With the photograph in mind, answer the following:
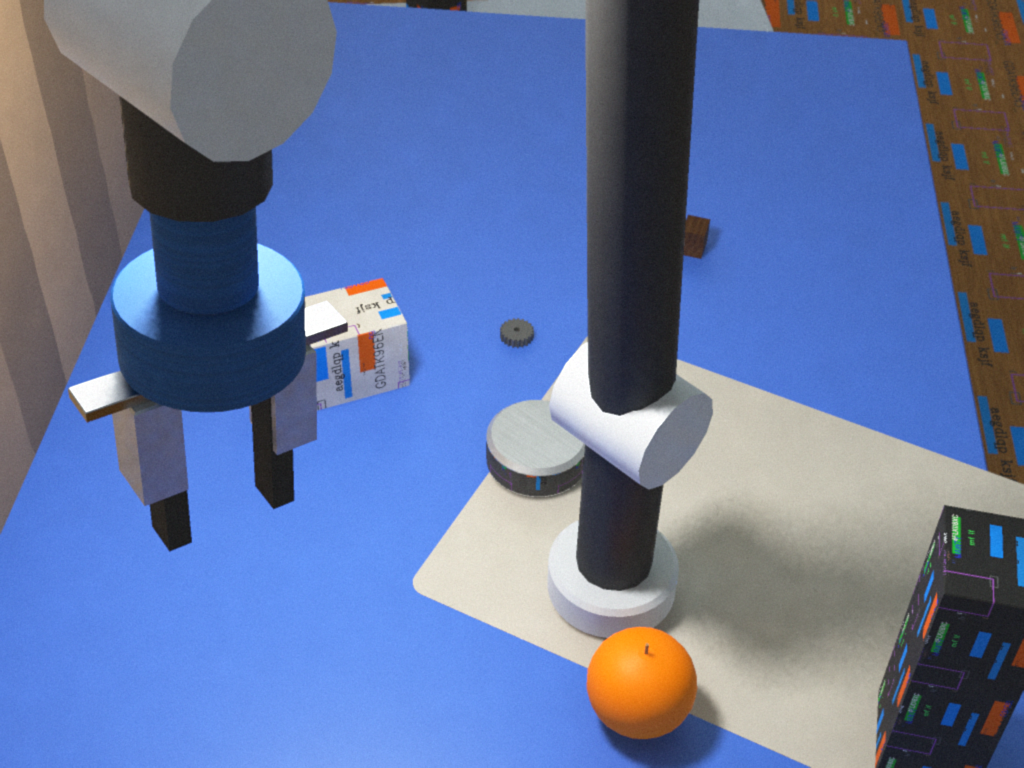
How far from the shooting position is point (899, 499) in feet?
3.925

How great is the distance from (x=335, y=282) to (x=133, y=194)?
797 millimetres

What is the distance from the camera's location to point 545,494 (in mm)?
1183

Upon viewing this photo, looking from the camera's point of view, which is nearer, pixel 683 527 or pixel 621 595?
pixel 621 595

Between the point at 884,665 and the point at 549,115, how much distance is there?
2.446 feet

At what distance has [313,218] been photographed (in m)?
1.444

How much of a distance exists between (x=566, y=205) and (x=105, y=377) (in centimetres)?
88.3

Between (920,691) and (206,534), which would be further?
(206,534)

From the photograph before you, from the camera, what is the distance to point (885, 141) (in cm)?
155.7

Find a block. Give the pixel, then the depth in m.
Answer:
(696, 236), 1.394 m

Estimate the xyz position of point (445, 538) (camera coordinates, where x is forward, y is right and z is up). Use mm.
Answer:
(1158, -53, -123)

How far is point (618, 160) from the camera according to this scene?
2.591 feet

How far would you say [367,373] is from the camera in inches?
49.14

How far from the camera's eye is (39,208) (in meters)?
1.179

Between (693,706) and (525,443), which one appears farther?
(525,443)

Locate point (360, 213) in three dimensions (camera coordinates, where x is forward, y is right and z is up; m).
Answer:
(1.451, -0.151, 0.170)

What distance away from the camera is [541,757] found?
1020mm

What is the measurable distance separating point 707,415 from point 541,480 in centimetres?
22.7
